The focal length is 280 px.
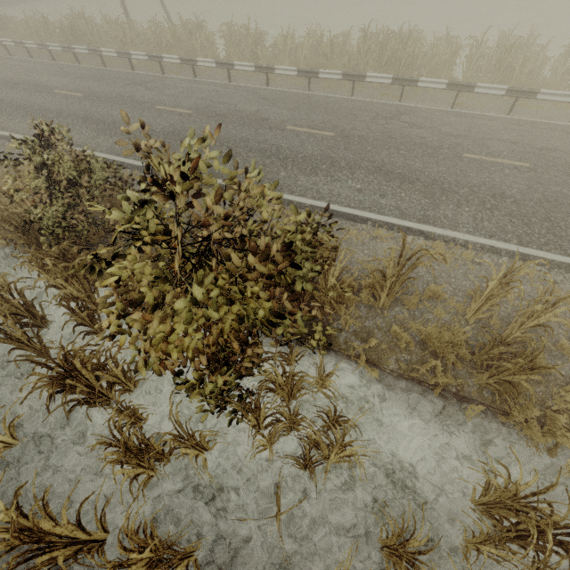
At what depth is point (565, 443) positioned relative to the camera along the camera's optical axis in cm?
419

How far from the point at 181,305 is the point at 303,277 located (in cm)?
163

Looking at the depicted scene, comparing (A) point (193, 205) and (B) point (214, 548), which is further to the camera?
(B) point (214, 548)

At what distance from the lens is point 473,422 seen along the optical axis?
481 centimetres

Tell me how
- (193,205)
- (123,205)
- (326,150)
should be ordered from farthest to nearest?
(326,150) → (123,205) → (193,205)

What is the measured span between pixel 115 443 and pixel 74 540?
1.01 meters

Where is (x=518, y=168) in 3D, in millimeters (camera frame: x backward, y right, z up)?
(-8195, 6723, 3342)

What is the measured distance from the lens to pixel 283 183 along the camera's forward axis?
831 centimetres

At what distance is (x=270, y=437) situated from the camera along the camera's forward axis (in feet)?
13.8

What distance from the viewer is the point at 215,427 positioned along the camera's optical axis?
16.3ft

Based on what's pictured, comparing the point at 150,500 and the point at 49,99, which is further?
the point at 49,99

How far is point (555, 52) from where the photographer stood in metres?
17.0

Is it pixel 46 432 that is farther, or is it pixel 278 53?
pixel 278 53

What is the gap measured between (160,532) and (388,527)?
3273mm

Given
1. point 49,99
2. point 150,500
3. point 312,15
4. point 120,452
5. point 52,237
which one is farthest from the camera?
point 312,15

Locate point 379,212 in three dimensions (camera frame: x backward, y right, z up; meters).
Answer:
(-7.41, 2.47, 1.89)

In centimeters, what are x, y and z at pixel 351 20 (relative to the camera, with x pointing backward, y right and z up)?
(-2406, 560, 2237)

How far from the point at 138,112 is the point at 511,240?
44.4ft

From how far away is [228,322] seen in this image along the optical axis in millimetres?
3172

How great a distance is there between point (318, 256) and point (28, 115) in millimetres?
15184

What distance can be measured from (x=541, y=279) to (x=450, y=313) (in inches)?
87.6

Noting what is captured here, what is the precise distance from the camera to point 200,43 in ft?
47.9

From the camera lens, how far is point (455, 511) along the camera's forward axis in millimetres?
4160
